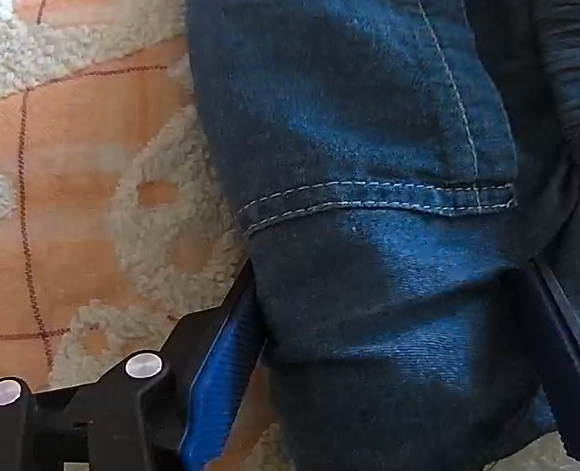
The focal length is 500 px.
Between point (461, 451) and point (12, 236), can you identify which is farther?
point (12, 236)

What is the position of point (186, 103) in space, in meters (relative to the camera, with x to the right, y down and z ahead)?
(-0.033, -0.039, 0.149)

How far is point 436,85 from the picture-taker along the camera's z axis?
11.6cm

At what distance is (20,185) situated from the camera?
0.437ft

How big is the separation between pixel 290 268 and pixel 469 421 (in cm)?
5.1

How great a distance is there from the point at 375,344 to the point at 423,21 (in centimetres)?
8.4

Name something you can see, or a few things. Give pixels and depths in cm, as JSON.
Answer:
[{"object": "folded jeans", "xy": [393, 134], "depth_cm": 11.3}]

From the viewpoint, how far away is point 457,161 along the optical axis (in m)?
0.11

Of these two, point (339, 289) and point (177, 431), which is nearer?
point (177, 431)

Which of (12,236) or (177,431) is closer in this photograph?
(177,431)

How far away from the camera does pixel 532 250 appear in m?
0.11

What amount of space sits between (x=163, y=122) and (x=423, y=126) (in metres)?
0.08

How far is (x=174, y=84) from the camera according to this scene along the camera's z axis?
0.15 metres

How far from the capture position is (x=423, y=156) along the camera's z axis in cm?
11.2

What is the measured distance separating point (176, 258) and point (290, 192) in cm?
4.5

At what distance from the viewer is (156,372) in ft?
0.27

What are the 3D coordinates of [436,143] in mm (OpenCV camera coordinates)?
(35, -21, 113)

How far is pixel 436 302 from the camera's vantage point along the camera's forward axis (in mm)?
103
